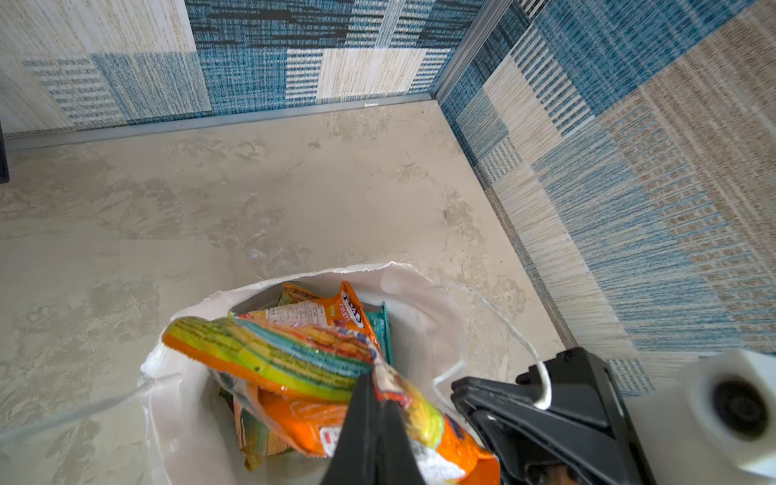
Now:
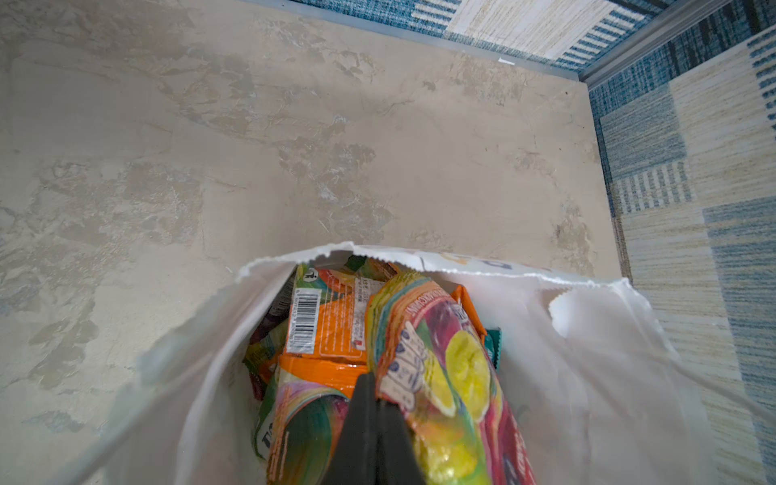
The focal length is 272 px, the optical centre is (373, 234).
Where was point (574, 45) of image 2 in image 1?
[414, 78]
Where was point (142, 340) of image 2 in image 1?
[139, 419]
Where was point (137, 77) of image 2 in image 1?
[77, 222]
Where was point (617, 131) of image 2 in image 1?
[468, 126]
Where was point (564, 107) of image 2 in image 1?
[424, 122]
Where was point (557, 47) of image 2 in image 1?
[403, 83]
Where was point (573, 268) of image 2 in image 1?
[465, 236]
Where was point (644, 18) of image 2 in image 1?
[451, 50]
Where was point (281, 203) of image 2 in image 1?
[222, 274]
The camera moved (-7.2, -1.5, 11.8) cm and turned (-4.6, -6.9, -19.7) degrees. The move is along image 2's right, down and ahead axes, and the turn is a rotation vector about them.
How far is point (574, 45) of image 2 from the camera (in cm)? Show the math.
Match in image 1: (414, 78)
Lens distortion: small, but non-square pixels can throw off triangulation
Depth by eye ≈ 51.2 cm
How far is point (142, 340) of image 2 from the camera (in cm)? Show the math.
Match in image 1: (139, 419)
Lens distortion: small, but non-square pixels can throw off triangulation
Depth by eye ≈ 26.5 cm
